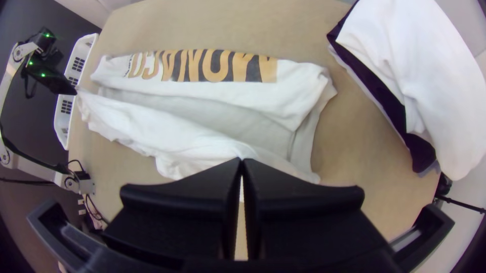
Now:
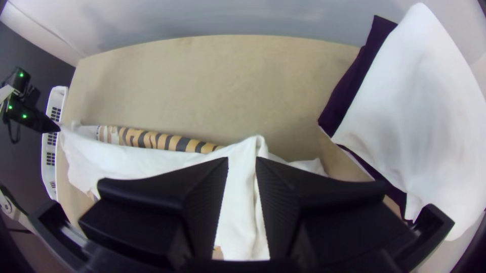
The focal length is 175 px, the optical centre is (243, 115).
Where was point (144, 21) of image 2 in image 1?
out of view
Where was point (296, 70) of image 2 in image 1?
[313, 14]
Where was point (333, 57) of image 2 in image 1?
[342, 10]
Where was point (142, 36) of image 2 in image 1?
out of view
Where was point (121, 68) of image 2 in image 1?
[162, 8]
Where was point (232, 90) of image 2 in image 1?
[262, 21]
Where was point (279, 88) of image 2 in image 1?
[299, 23]
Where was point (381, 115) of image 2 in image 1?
[368, 21]
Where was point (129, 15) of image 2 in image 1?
out of view
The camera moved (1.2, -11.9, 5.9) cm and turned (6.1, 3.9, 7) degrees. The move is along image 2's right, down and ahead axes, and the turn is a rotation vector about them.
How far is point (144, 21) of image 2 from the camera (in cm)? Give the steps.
Match in image 1: out of view, so can't triangulate
Depth ≈ 43.8 cm
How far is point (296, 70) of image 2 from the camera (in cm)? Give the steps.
Match in image 1: (313, 14)
Lens distortion: too large to triangulate
Depth ≈ 26.5 cm
